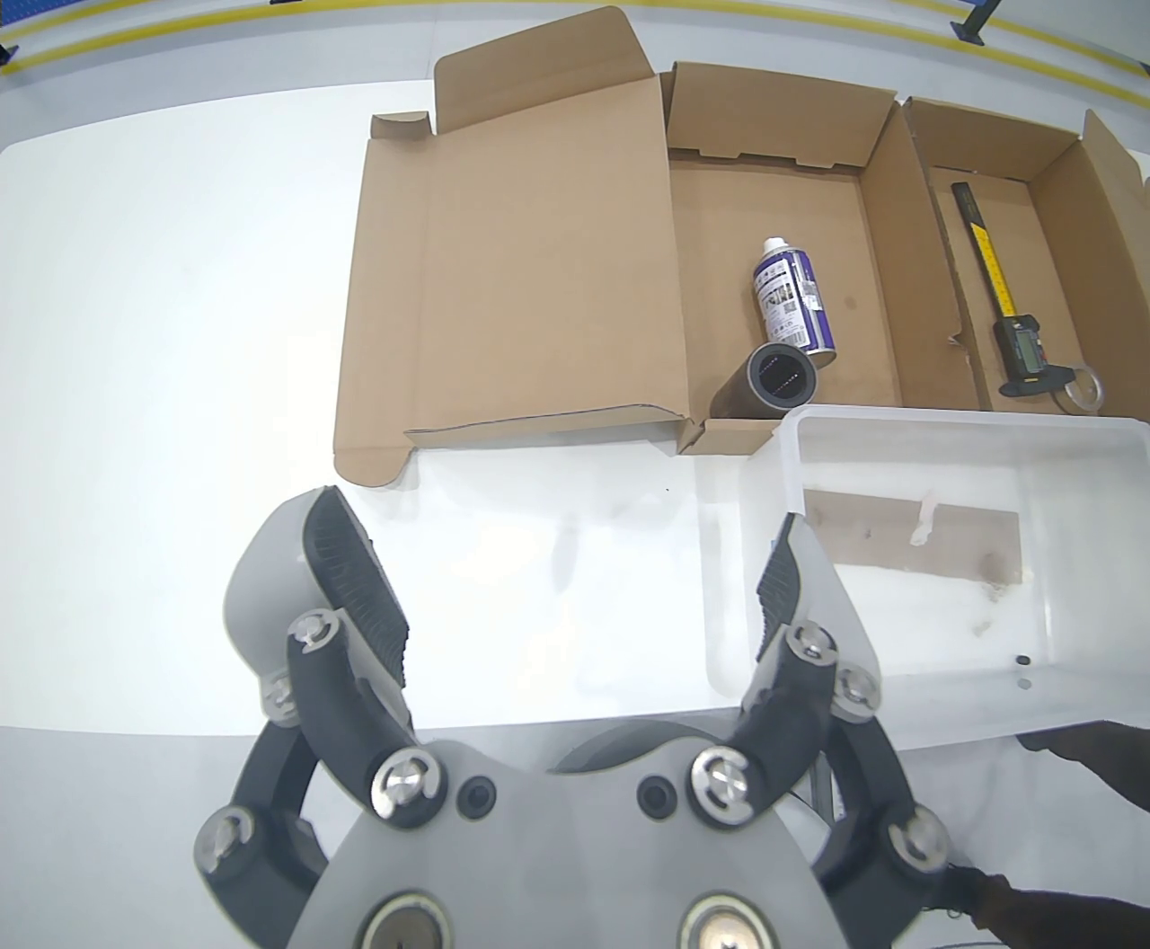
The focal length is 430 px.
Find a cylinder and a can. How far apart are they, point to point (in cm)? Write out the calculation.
Cylinder: at (774, 379), depth ≈ 30.6 cm
Can: at (792, 299), depth ≈ 32.9 cm
Gap in the image plane ≈ 7.5 cm
Depth gap = 32.9 − 30.6 = 2.3 cm
Straight-line distance = √(gap in the image plane² + depth gap²) = √(7.5² + 2.3²) = 7.8 cm
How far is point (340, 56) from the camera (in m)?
0.419
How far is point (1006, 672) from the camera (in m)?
0.322
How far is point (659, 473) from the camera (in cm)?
34.5
